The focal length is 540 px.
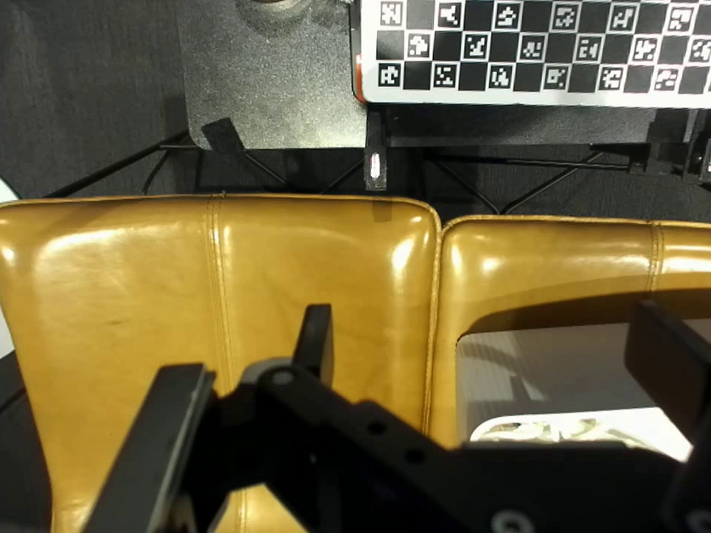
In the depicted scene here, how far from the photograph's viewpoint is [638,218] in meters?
1.236

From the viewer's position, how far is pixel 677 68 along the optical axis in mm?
377

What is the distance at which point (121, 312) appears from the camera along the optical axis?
56.9cm

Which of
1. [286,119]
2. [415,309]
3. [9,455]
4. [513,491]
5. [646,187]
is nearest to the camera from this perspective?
[513,491]

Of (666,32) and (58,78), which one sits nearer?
(666,32)

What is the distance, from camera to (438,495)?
7.3 cm

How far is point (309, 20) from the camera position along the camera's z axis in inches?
16.87

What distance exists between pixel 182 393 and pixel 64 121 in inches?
52.70

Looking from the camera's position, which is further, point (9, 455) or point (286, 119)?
point (9, 455)

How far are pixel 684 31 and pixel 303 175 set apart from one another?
87.9 cm

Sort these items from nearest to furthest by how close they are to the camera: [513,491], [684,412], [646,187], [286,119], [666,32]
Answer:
[513,491], [684,412], [666,32], [286,119], [646,187]

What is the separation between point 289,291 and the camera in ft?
1.796

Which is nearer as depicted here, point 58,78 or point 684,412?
point 684,412

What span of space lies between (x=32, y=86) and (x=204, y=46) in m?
1.010

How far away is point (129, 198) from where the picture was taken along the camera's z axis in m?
0.567

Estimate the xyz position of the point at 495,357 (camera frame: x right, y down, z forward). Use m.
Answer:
(0.122, 0.080, 0.469)

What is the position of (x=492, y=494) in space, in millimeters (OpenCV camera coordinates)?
(19, 31, 73)

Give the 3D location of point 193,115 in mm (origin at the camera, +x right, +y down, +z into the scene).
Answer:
(-131, -123, 450)

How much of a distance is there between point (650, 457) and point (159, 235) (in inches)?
20.40

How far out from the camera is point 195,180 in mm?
1211

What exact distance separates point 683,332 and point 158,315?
1.711 feet

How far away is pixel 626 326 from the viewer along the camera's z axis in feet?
1.646

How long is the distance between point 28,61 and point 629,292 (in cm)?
129.0
